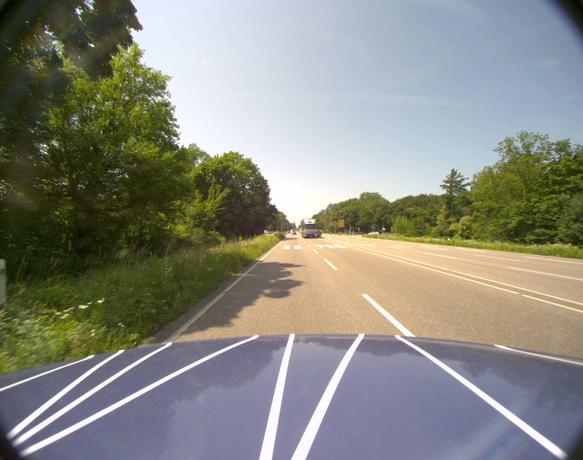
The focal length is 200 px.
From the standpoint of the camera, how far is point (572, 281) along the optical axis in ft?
23.4

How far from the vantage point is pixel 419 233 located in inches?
2820

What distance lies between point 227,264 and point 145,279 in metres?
3.54

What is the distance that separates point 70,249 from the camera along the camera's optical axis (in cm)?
1028

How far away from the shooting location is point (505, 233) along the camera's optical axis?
30.4 m

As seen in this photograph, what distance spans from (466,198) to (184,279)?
82922mm

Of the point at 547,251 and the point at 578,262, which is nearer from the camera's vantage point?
the point at 578,262

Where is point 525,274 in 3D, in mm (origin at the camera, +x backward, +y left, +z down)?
(-8135, -9272, 1678)

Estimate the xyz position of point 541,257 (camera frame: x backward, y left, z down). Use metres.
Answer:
(-16.15, -19.61, 1.98)

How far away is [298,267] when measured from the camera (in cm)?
914

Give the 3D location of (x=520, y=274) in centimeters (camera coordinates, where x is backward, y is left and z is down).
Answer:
(-809, -900, 168)

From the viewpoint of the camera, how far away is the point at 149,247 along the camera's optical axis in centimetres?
1646

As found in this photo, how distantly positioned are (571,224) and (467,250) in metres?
12.9

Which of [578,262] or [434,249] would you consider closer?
[578,262]

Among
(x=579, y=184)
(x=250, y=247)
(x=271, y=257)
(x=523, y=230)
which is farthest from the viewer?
(x=523, y=230)

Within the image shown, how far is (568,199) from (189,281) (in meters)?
39.1

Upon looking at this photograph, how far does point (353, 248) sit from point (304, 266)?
9652 millimetres

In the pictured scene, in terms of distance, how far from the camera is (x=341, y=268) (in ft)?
28.7

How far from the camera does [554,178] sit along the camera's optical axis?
24569 millimetres

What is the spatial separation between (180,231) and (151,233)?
487 cm

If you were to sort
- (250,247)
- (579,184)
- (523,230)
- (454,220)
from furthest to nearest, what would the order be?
(454,220), (523,230), (579,184), (250,247)

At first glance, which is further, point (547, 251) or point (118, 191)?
point (547, 251)

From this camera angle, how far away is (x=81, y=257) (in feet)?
35.0
